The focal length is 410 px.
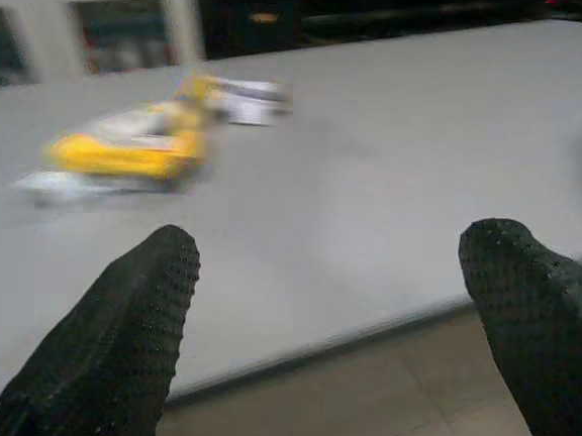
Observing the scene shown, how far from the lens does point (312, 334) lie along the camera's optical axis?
0.24 metres

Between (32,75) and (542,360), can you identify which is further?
(32,75)

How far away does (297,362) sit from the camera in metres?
0.23

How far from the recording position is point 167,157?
14.01 inches

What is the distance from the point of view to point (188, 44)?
43.90 inches

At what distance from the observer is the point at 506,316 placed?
82 millimetres

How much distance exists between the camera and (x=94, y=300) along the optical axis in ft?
0.22

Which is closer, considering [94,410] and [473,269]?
[94,410]

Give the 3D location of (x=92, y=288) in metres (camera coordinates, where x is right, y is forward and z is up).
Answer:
(-0.034, 0.072, -0.012)

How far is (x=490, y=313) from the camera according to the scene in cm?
8.8

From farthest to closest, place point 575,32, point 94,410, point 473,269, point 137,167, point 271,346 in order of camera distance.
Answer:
point 575,32 > point 137,167 > point 271,346 > point 473,269 > point 94,410

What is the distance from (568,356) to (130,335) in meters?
0.07

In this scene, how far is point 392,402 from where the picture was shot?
0.85 m

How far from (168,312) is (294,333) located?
0.545ft

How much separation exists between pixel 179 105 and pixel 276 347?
31.1 cm

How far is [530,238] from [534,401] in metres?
0.03

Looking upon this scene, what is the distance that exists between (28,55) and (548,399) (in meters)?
1.20

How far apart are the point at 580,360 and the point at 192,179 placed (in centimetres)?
36.8

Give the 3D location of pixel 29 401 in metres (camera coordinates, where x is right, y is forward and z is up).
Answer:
(-0.034, 0.054, -0.024)

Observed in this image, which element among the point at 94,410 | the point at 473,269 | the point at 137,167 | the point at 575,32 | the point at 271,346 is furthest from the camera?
the point at 575,32

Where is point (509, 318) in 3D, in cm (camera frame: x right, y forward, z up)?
(4.3, 8.1, -2.0)

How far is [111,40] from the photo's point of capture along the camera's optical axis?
1.05 m
